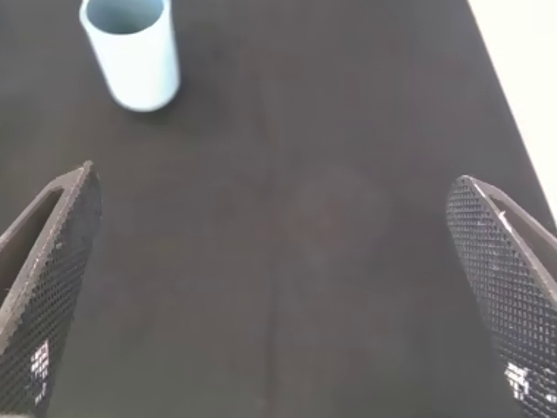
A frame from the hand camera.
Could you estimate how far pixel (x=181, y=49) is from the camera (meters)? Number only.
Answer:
0.498
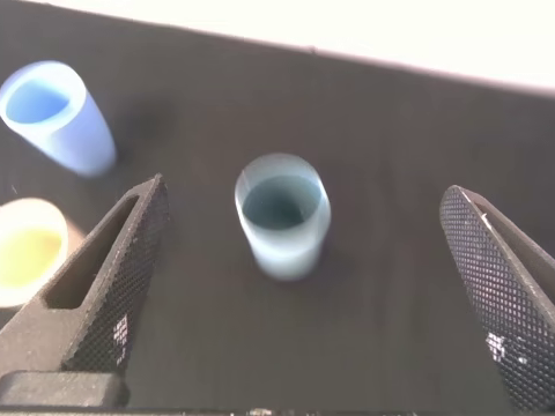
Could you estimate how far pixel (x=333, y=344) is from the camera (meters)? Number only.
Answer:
0.349
